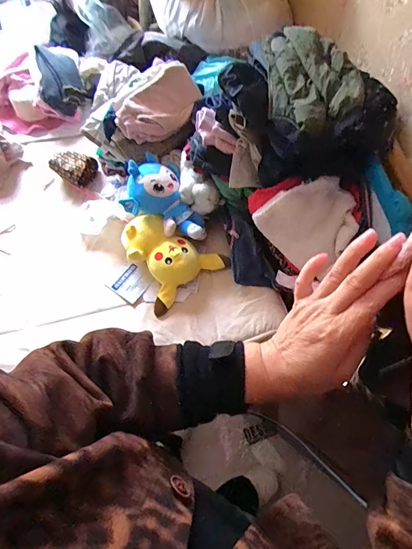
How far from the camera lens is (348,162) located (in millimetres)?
853

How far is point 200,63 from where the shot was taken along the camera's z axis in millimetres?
1177

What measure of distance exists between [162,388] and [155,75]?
1.07m

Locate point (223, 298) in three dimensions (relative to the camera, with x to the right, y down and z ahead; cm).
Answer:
(4.9, 7.1, 101.4)

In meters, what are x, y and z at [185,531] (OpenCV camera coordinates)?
(-0.013, 0.167, 0.227)

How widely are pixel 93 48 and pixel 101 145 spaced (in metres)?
0.53

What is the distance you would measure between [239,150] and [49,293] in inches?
29.07

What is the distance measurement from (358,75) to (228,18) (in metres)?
0.56

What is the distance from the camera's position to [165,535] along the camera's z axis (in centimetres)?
21.6

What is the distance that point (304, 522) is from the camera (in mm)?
381

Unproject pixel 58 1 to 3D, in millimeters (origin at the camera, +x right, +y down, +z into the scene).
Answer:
(-586, -1087, 1394)

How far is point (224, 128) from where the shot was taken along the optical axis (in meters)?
0.92

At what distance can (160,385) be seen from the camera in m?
0.30

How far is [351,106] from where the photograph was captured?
757mm

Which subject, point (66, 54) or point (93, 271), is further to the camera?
point (66, 54)

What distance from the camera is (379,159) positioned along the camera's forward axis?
0.85 metres

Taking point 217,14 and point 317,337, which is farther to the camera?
point 217,14

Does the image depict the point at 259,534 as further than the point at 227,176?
No

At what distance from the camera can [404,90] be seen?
0.83 m

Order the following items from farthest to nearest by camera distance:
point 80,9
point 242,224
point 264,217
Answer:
point 80,9, point 242,224, point 264,217

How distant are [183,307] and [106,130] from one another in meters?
0.60

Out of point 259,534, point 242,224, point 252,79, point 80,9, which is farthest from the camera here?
point 80,9

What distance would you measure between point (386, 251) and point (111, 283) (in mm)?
891
